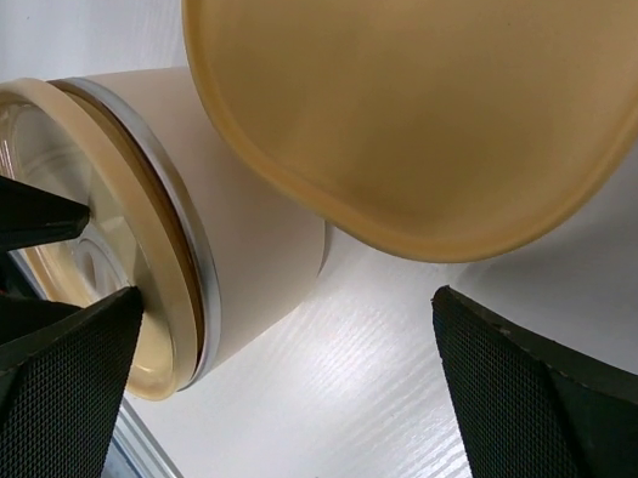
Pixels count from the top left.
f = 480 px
[request] which one closer to camera, pixel [582, 30] or pixel [218, 44]?
[reply] pixel [582, 30]
[request] From this vantage point, how far off is pixel [469, 60]? Report lengths in inches. Digits only.
[reply] 3.2
[request] How far is pixel [259, 165] from me, looking through this camera? Report lengths in inches. Digits only.
[reply] 4.7
